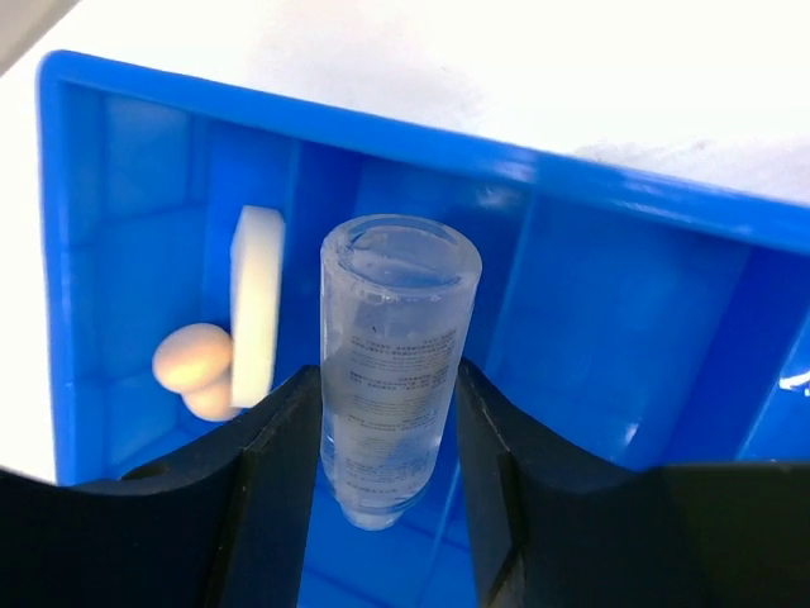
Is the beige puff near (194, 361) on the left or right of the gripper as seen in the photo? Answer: I'm going with left.
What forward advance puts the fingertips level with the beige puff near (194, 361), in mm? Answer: 52 mm ahead.
